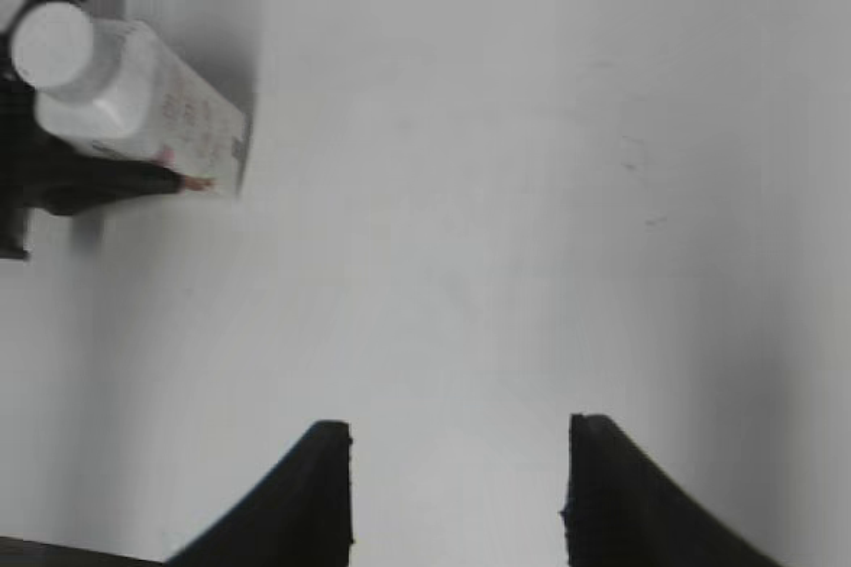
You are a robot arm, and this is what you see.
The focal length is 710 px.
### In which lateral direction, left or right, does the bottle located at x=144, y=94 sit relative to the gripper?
Left.

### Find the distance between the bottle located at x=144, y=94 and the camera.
32.4 cm.

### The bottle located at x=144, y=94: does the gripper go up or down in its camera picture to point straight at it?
Up.

